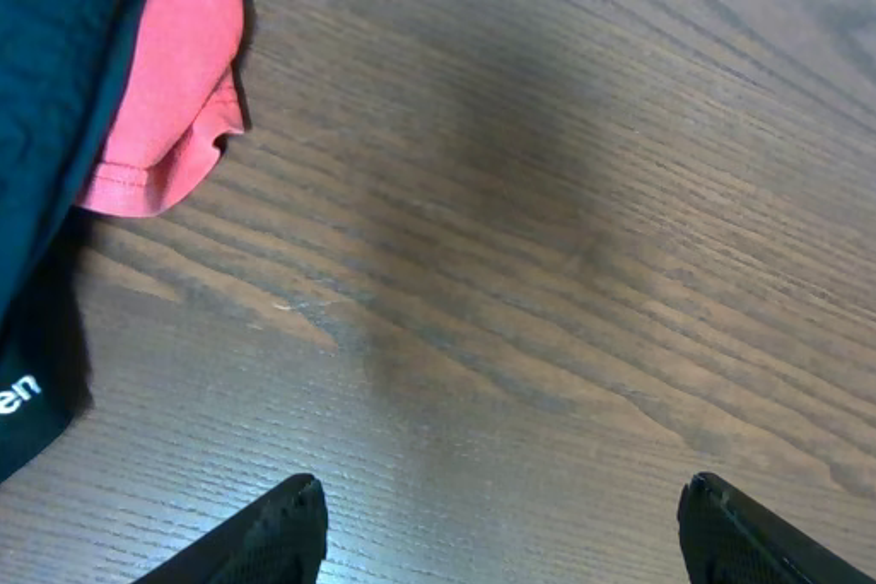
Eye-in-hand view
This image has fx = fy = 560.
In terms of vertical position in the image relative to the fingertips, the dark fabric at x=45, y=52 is further up.
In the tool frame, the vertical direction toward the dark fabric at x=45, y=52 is up.
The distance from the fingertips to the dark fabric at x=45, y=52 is 20 centimeters.
